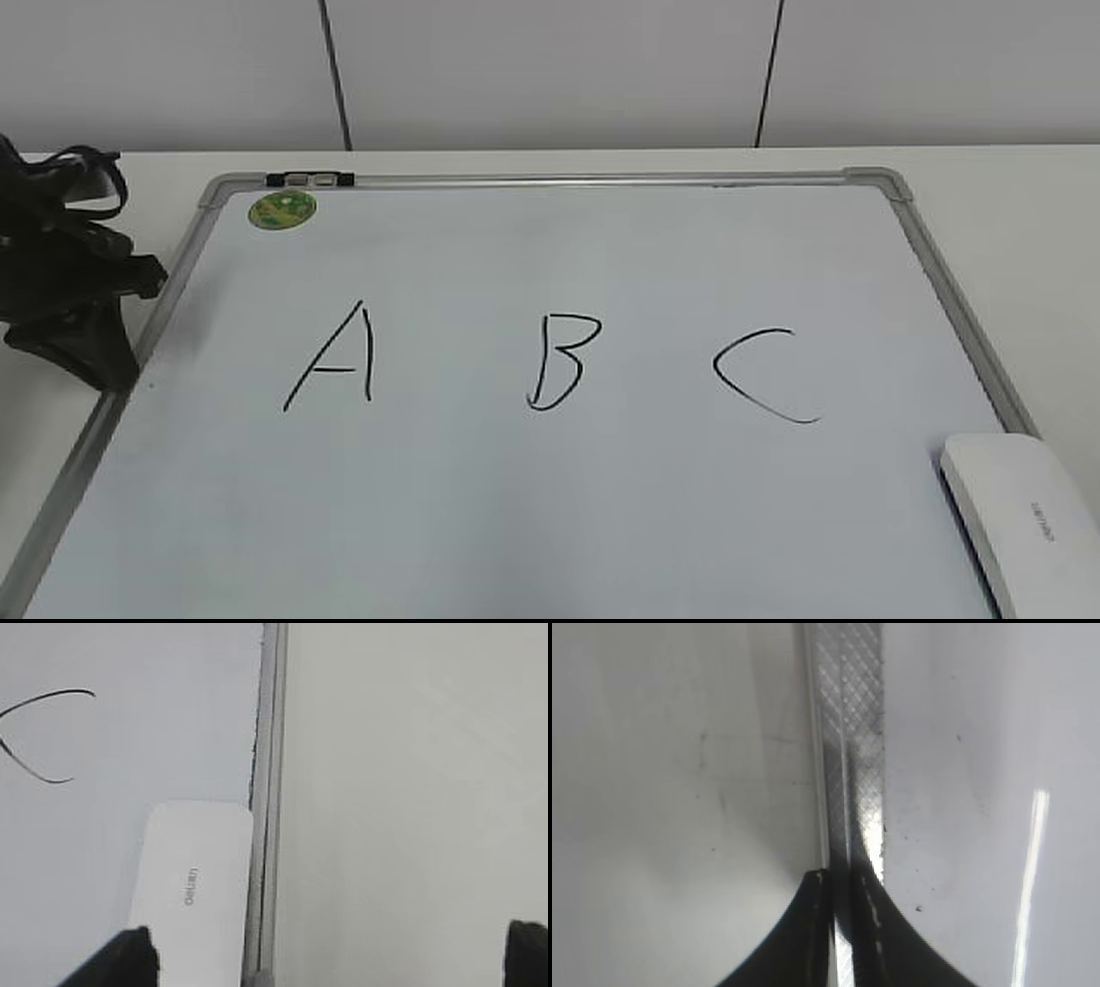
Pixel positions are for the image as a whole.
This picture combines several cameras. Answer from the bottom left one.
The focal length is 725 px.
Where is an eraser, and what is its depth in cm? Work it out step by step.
Location: (197, 909)
Edge pixels: (131, 906), (245, 915)
Size in the image = √((245 - 131)² + (915 - 906)²) = 114 px
True size ≈ 6.0 cm
Depth = focal length · true size / size in the image = 725 · 6.0 / 114 = 38.2 cm
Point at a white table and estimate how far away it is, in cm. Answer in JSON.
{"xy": [452, 792], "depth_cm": 49.6}
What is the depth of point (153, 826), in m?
0.424
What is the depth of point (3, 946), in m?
0.397
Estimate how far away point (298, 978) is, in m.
0.410
